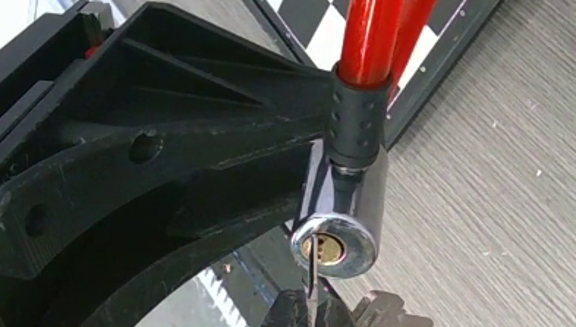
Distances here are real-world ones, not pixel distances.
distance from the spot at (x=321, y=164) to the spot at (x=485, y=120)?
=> 18.1 centimeters
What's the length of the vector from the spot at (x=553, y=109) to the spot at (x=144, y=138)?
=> 21.7 centimeters
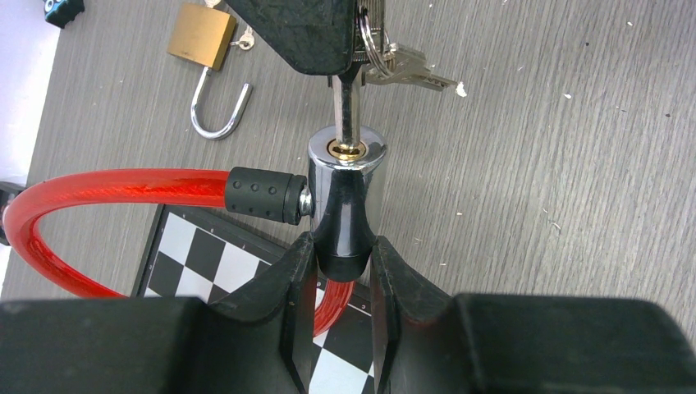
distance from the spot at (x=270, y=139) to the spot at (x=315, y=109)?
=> 4.8 centimeters
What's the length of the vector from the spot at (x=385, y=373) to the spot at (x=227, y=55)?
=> 32.3 centimeters
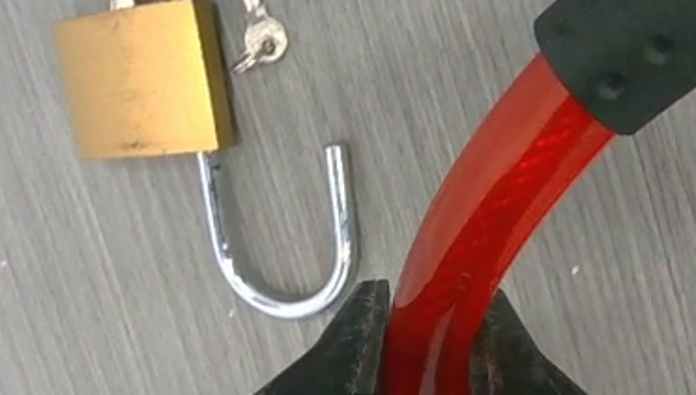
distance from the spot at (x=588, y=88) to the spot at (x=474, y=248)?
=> 2.6 centimeters
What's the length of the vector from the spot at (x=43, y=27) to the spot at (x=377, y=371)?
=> 26.5 centimeters
